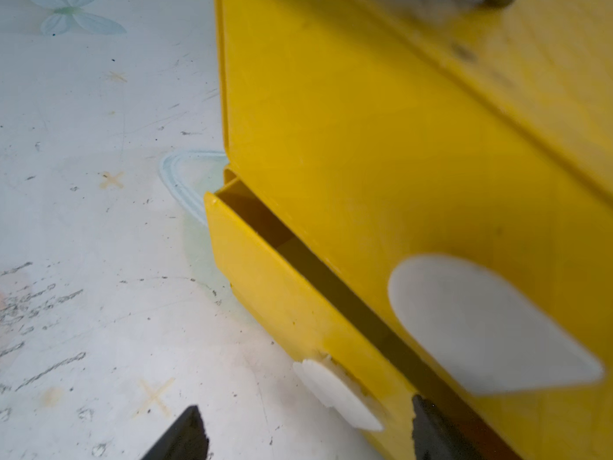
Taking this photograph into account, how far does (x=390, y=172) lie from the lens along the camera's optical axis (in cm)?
6.2

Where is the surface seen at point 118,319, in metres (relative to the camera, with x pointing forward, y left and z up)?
(0.221, 0.145, -0.065)

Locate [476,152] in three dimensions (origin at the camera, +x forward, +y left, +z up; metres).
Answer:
(0.050, -0.028, 0.012)

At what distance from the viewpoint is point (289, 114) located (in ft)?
0.249

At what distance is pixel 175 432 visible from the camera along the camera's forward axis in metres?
0.077

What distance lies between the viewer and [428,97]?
2.01 inches

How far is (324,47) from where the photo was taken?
63mm

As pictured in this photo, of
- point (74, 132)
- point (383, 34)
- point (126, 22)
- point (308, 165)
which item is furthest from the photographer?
point (126, 22)

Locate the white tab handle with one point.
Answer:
(337, 400)

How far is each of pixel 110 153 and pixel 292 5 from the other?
0.297m

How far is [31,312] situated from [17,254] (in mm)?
50

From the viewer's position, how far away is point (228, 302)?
0.812ft

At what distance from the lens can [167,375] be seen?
0.211 metres

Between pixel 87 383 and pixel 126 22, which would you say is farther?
pixel 126 22

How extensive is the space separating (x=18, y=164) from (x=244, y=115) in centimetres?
29.5

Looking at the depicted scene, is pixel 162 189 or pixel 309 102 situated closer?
pixel 309 102

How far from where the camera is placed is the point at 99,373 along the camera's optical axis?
20.2cm
